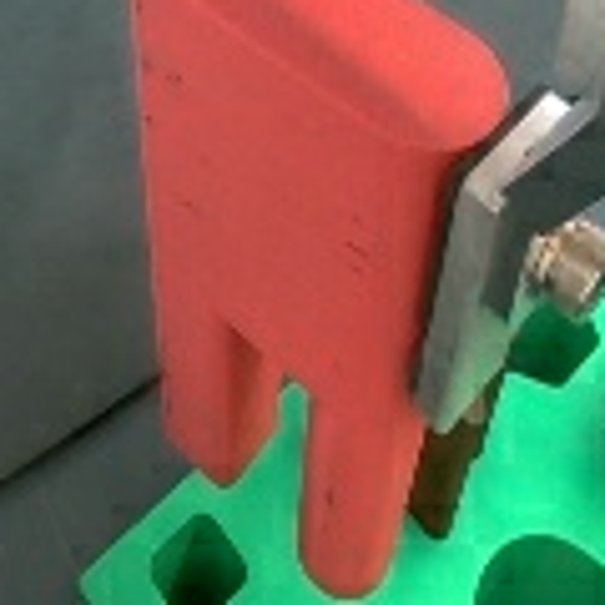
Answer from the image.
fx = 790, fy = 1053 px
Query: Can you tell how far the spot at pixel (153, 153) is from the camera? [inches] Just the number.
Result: 6.0
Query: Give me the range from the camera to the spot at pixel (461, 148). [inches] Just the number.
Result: 4.4
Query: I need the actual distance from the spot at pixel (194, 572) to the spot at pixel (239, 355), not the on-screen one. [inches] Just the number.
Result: 5.0
